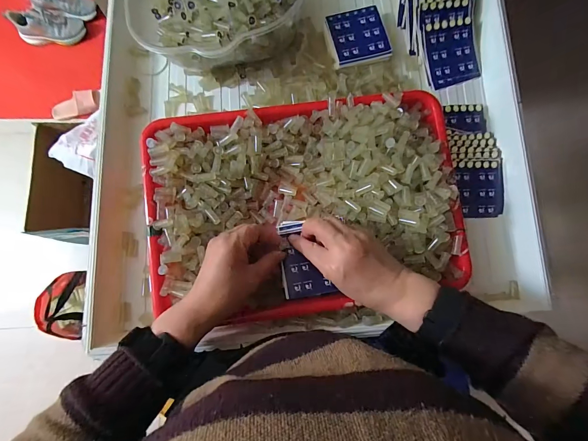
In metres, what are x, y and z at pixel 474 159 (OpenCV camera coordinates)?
(0.255, -0.086, 0.436)

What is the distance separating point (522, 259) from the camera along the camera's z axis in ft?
1.383

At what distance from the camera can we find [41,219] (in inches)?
39.48

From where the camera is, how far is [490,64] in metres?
0.457

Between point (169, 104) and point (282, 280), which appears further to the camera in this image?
point (169, 104)

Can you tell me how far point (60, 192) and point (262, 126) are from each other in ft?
3.295

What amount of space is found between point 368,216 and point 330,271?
111 mm

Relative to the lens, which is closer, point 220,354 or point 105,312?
point 220,354

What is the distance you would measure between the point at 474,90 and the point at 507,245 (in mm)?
235

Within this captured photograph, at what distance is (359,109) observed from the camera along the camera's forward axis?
393mm

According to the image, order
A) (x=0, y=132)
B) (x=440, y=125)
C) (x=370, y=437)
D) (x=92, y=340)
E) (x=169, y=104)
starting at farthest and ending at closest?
1. (x=0, y=132)
2. (x=169, y=104)
3. (x=440, y=125)
4. (x=92, y=340)
5. (x=370, y=437)

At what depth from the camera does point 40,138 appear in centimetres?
102.4

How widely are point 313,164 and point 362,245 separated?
5.47 inches

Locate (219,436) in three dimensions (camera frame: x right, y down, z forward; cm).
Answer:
(-4.1, 11.9, 17.0)

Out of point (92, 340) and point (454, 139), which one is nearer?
point (92, 340)

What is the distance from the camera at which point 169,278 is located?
14.69 inches

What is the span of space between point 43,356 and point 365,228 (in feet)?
6.223

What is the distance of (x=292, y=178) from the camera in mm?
417

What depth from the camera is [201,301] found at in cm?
30.8

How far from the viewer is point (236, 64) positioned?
444mm

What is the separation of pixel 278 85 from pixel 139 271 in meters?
0.321

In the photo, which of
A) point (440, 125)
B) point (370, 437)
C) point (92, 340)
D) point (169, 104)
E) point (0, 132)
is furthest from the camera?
point (0, 132)

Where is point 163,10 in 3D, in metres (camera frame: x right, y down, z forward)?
(-0.189, -0.304, 0.446)
